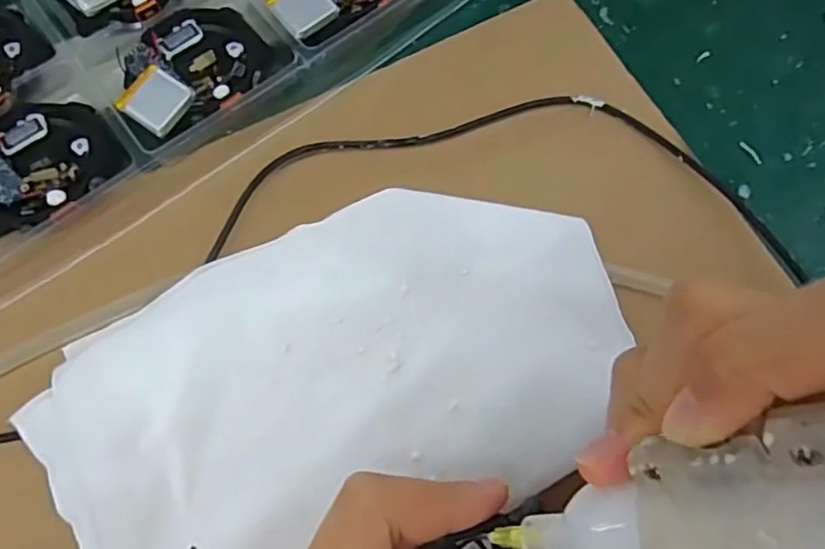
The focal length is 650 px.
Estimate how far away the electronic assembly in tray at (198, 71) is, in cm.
25.6
